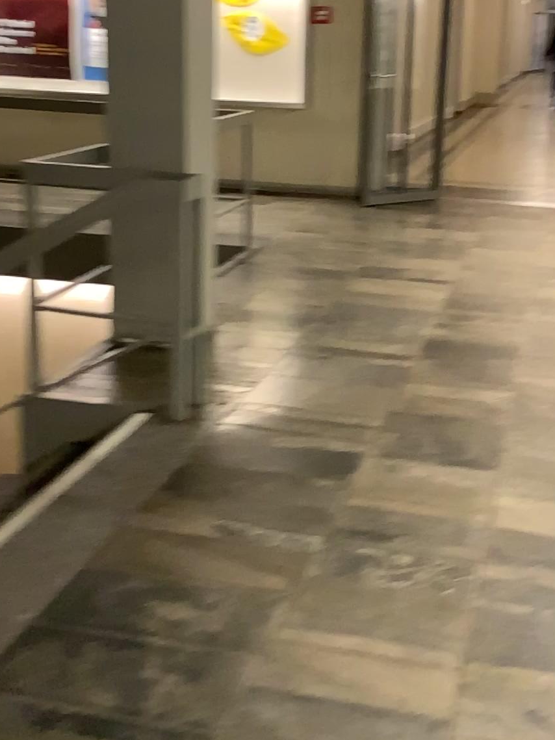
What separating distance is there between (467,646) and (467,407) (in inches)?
63.8

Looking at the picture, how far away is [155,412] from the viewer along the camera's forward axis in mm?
3855

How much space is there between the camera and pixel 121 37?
4.31m

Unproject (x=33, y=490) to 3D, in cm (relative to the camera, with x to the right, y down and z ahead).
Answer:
(-84, 41, 369)

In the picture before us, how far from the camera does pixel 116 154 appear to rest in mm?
4385

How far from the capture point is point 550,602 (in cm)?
272

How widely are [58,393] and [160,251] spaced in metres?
0.70

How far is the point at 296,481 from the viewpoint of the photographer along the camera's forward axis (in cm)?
341

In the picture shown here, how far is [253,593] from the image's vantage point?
9.05ft

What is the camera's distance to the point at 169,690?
2.38 m

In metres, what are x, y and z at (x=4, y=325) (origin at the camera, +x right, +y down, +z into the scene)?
(-1.06, -0.18, 4.09)

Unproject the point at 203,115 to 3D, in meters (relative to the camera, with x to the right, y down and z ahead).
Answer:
(-0.33, -1.12, 4.53)

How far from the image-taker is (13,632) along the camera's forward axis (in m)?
2.59

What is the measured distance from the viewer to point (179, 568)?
2.88 meters

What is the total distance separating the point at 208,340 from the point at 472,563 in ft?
6.99
